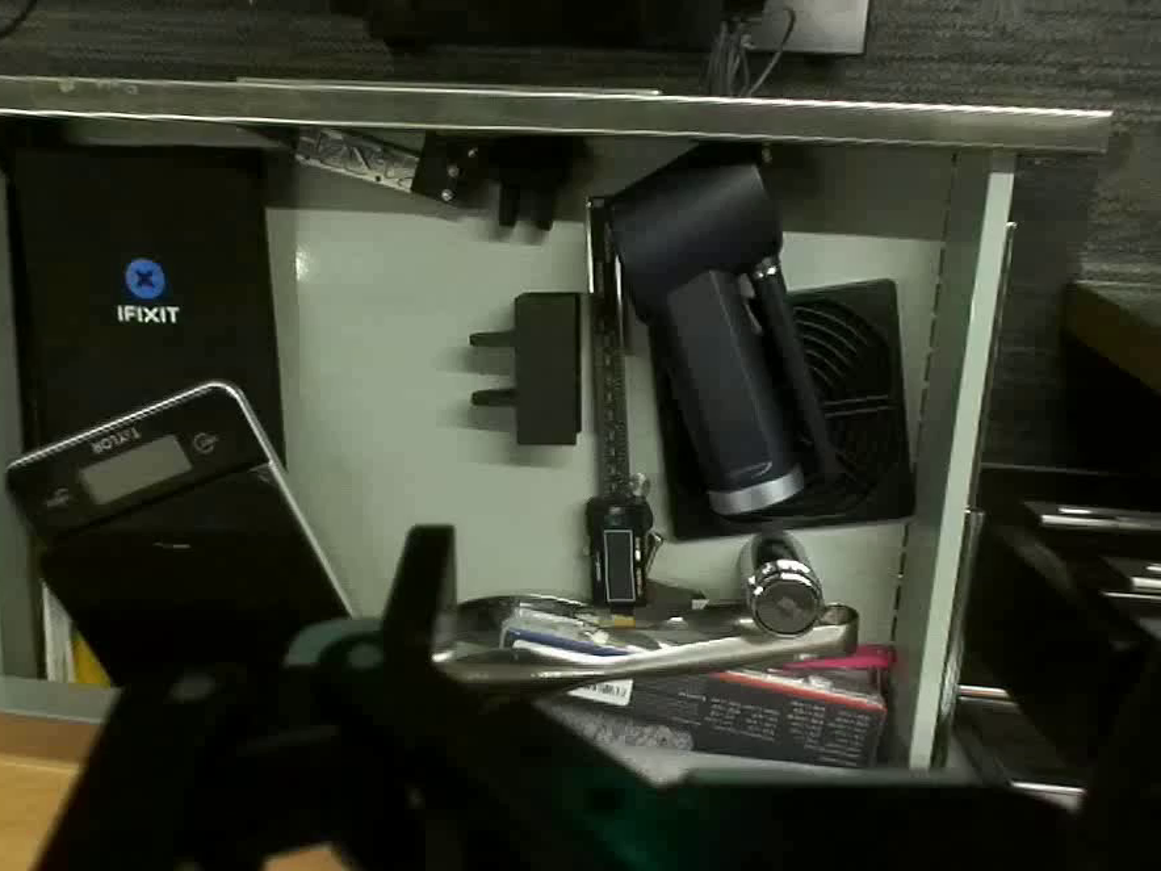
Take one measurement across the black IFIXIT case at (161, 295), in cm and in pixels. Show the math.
Real size ≈ 14.0 cm
Opposite edges: (16, 303), (271, 289)
Size in the image = sqrt((271 - 16)^2 + (303 - 289)^2) = 255 px
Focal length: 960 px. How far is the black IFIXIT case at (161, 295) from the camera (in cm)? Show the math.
Depth = focal length * real size / size in the image = 960 * 14.0 / 255 = 52.7 cm
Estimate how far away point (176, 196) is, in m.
0.497
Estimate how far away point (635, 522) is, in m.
0.519
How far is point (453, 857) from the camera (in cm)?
9.7
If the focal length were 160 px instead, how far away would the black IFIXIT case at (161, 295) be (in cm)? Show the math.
Depth = focal length * real size / size in the image = 160 * 14.0 / 255 = 8.8 cm
